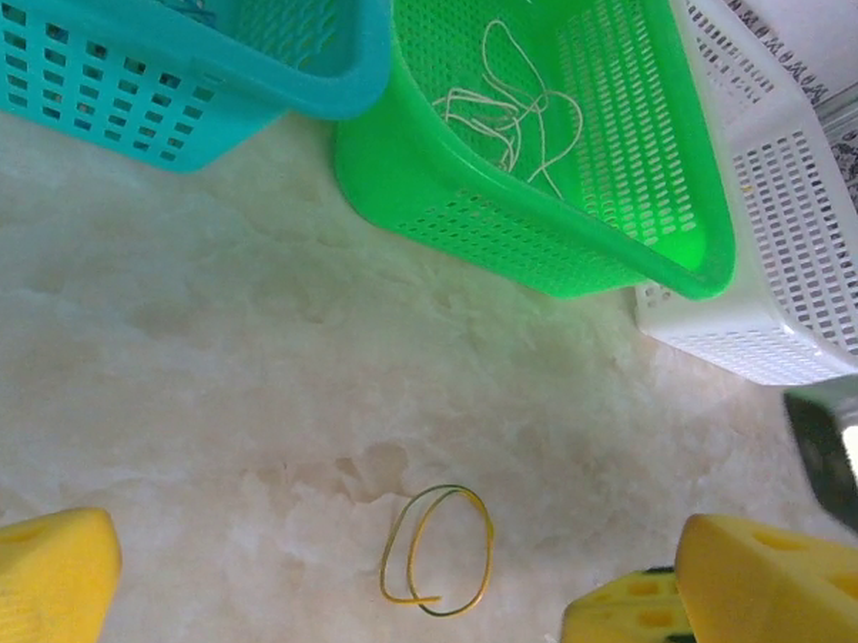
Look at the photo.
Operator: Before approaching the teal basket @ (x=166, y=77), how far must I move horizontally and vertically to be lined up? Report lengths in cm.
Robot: Left: 7.5 centimeters, up: 6.8 centimeters
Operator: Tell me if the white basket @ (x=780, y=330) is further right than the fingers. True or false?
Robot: True
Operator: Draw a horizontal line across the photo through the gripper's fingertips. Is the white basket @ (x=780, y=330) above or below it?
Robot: Above
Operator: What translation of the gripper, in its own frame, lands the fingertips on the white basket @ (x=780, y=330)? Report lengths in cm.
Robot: Right: 22.9 centimeters, down: 7.0 centimeters, forward: 23.2 centimeters
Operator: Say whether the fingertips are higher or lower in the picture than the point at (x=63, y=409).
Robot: Lower
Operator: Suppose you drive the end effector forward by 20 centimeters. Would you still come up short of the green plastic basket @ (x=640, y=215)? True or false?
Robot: True
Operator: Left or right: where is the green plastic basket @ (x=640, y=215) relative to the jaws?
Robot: Right
